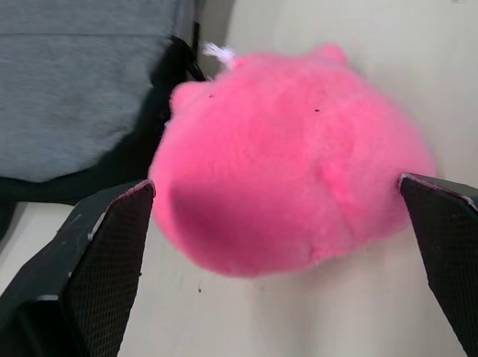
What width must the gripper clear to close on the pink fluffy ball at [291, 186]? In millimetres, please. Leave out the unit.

90

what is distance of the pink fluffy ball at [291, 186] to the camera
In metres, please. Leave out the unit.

0.104

